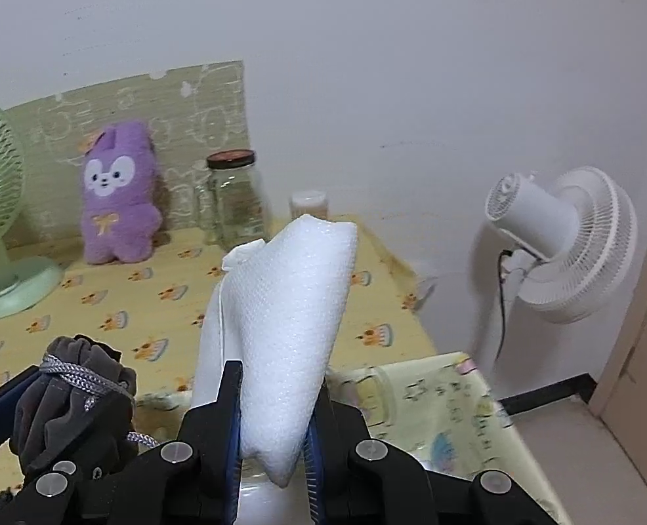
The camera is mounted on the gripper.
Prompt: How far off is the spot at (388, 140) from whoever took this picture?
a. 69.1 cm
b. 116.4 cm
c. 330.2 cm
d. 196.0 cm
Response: a

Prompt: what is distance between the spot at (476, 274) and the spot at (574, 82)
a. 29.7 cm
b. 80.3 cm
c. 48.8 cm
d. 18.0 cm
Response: c

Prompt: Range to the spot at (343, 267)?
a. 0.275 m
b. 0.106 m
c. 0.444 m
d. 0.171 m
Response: b

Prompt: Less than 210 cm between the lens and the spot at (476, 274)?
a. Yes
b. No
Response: a

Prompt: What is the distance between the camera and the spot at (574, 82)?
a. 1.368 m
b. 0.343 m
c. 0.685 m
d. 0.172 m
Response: c

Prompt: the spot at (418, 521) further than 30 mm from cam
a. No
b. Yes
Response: b

